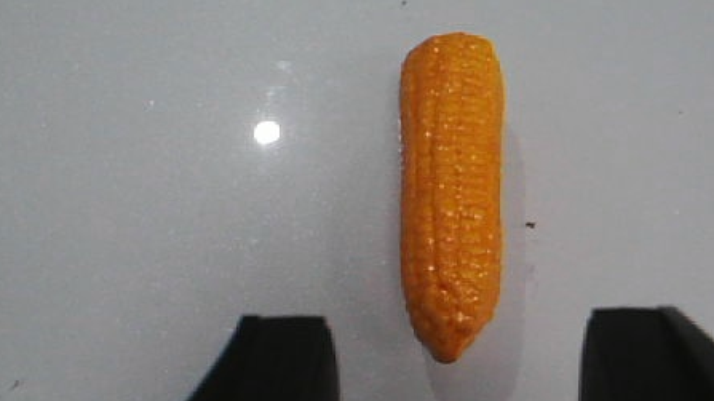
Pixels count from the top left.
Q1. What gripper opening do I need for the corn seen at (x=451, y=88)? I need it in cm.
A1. 3.7 cm

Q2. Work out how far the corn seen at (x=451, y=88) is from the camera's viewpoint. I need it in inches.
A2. 12.2 in

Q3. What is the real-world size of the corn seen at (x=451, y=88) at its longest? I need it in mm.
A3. 132 mm

